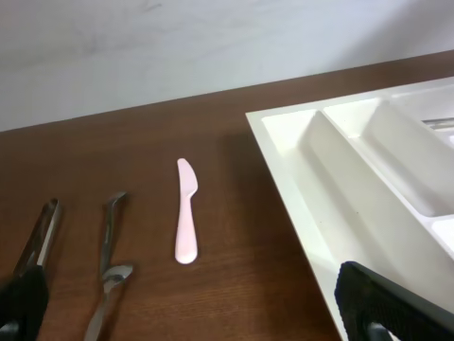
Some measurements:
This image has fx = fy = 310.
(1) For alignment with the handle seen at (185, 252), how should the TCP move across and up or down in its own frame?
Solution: Left: 0.008 m / down: 0.132 m.
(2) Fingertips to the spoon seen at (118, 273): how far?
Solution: ~0.218 m.
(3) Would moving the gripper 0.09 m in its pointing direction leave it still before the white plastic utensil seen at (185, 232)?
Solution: Yes.
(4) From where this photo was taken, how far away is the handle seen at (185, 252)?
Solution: ~0.301 m.
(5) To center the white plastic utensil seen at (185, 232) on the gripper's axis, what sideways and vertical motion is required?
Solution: Left: 0.009 m / down: 0.127 m.
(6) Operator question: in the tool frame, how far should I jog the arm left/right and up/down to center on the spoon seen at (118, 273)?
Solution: Left: 0.072 m / down: 0.143 m.
